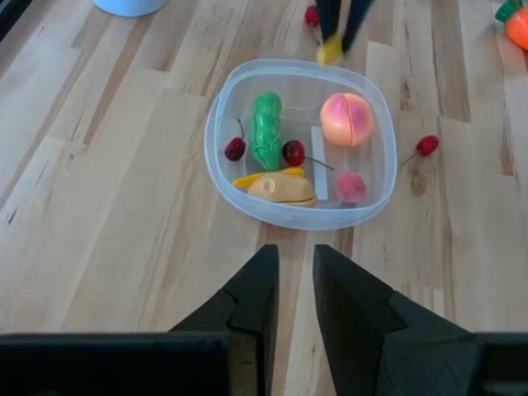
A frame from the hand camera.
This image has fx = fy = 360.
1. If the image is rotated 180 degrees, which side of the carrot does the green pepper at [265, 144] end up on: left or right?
right
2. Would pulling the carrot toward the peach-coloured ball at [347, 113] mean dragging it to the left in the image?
yes
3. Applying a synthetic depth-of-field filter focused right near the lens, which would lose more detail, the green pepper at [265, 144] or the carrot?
the carrot
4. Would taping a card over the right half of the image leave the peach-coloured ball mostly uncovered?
no
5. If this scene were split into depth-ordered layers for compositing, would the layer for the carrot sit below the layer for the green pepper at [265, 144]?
yes
